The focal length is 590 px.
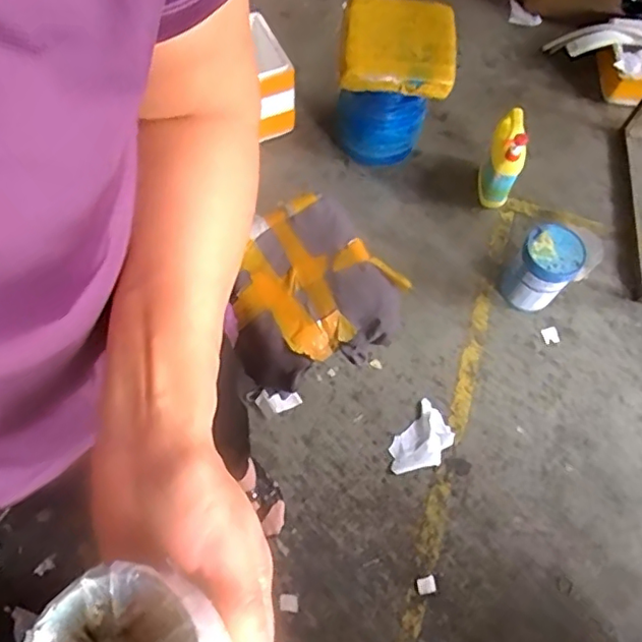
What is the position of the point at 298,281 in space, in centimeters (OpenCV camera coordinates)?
(-3.9, -6.9, 101.6)

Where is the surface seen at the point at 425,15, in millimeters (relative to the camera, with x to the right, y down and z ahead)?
(220, -640, 1236)

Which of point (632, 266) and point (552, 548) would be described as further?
point (632, 266)

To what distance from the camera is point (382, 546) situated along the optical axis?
45.56 inches

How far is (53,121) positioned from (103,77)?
2.3cm

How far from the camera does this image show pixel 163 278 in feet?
1.016

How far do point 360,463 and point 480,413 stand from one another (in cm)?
28.3

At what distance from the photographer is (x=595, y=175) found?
144.2 cm

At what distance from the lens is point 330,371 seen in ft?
4.234

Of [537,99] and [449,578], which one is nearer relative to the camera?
[449,578]

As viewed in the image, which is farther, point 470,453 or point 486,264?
point 486,264

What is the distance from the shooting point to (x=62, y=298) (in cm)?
29.1

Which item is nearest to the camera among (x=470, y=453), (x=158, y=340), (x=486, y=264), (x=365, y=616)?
(x=158, y=340)

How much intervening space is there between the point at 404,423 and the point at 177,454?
1.033 metres

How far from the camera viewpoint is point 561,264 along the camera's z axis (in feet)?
3.931

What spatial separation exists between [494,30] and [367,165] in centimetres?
52.2

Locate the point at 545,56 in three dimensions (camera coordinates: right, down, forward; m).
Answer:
(0.588, -0.692, 1.546)

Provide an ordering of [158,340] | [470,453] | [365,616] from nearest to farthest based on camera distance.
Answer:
[158,340] → [365,616] → [470,453]

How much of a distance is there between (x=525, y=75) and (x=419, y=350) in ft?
2.656

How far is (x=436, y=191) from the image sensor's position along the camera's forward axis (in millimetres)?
1501

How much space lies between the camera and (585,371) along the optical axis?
1.300 m

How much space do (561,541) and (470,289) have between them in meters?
0.558

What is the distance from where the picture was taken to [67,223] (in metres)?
0.221
